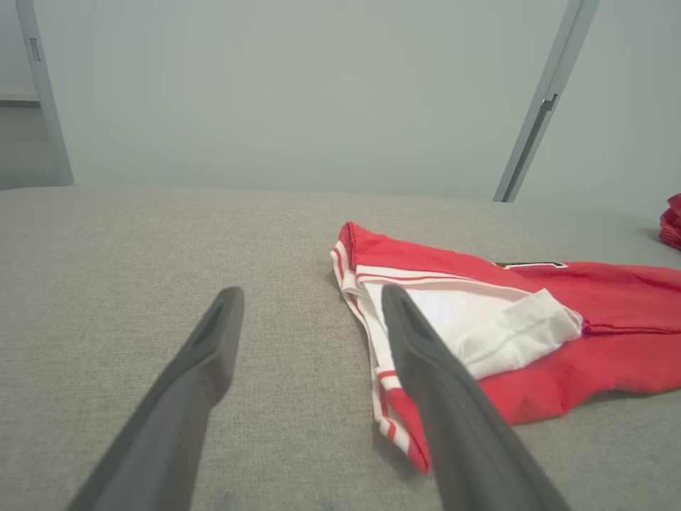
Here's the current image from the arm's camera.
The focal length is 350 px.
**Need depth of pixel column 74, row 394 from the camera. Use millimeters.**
I'd say 169 millimeters.

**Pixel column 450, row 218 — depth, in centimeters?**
It's about 43.3 centimeters away.

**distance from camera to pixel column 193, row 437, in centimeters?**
That's 6.3 centimeters.

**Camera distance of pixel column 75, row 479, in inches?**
It's 5.5 inches away.

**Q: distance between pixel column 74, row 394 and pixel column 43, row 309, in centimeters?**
I'd say 8.0 centimeters.

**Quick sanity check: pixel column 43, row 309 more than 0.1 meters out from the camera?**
Yes

